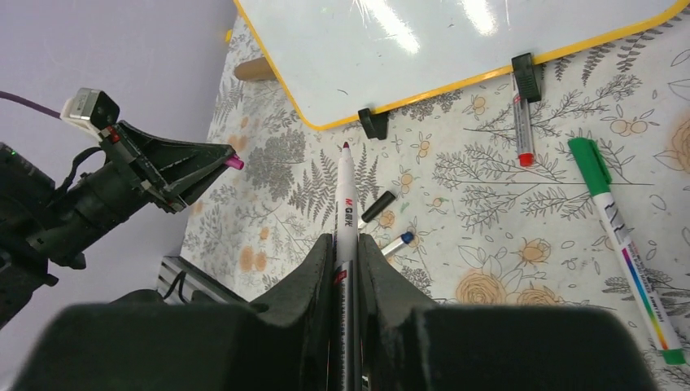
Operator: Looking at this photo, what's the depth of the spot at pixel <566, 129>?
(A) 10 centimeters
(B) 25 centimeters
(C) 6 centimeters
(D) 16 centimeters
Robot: B
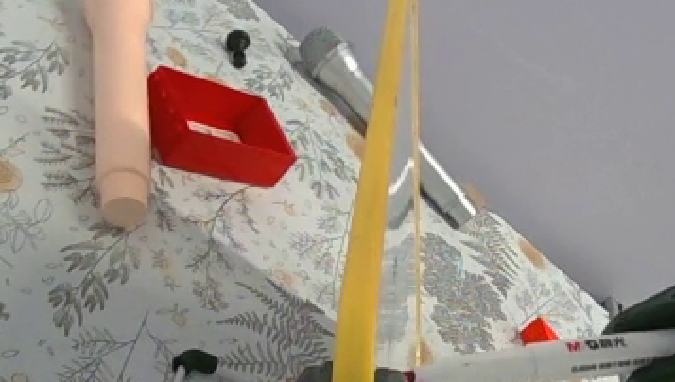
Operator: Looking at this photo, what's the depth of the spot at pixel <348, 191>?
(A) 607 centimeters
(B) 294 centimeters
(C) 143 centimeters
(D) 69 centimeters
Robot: D
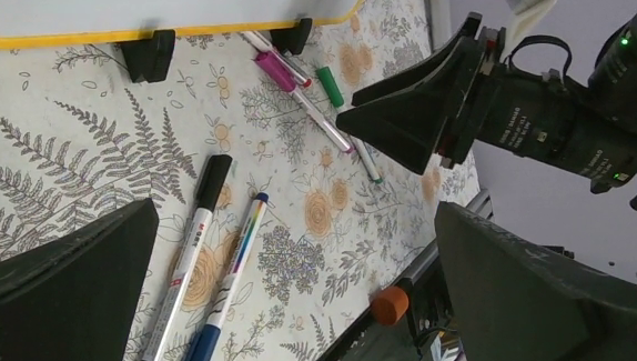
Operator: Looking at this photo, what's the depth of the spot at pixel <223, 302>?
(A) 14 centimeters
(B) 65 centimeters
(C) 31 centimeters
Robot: C
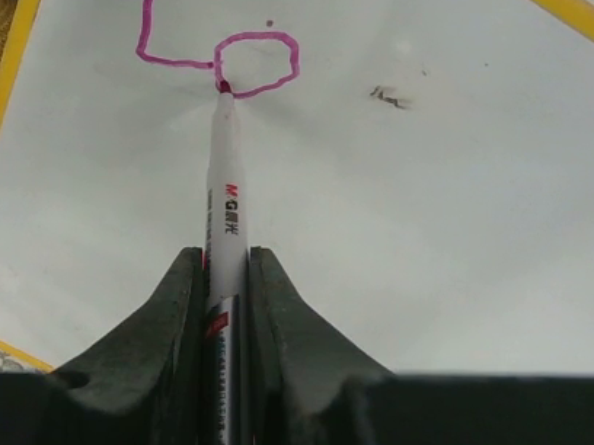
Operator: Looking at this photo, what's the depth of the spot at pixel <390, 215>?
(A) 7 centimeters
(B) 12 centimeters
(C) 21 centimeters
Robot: C
